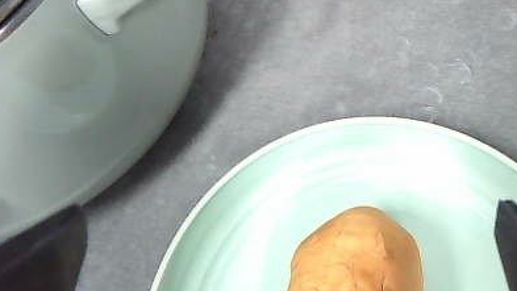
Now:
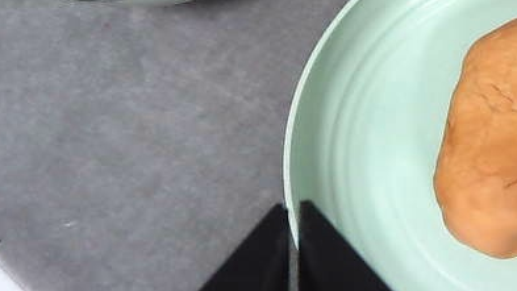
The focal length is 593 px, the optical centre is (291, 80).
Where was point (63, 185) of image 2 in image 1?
out of view
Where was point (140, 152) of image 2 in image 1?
out of view
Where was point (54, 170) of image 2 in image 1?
out of view
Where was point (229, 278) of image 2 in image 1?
on the gripper
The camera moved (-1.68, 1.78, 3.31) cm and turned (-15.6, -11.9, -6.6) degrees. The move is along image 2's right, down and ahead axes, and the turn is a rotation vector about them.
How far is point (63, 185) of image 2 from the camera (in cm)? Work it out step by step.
Match in image 1: out of view, so can't triangulate
Depth ≈ 33.6 cm
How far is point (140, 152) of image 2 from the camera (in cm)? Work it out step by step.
Match in image 1: out of view, so can't triangulate
Depth ≈ 32.3 cm
